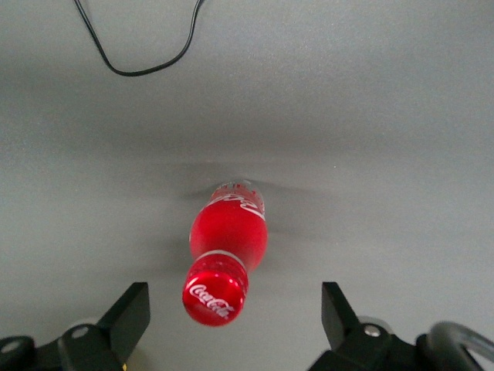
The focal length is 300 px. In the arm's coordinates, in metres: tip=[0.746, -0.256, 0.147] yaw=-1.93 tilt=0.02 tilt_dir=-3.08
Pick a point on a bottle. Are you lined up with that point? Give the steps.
Bottle: at (228, 231)
Going straight down, the gripper lands at: (231, 288)
Gap right in the picture ≈ -0.001 m
Gap up in the picture ≈ 0.026 m
Picture right, in the arm's axes = (cos(yaw), sin(yaw)) = (cos(-1.93), sin(-1.93)) = (-0.352, -0.936)
Picture up, in the arm's axes = (-sin(yaw), cos(yaw)) = (0.936, -0.352)
Move = gap right × picture right + gap up × picture up = -0.001 × (-0.352, -0.936) + 0.026 × (0.936, -0.352) = (0.025, -0.008) m
New position = tip + move = (0.746, -0.256) + (0.025, -0.008) = (0.771, -0.264) m
Length of the move = √(0.025² + (-0.008)²) = 0.026 m
Lined up (within 0.02 m)? 0.026 ≥ 0.02, so no
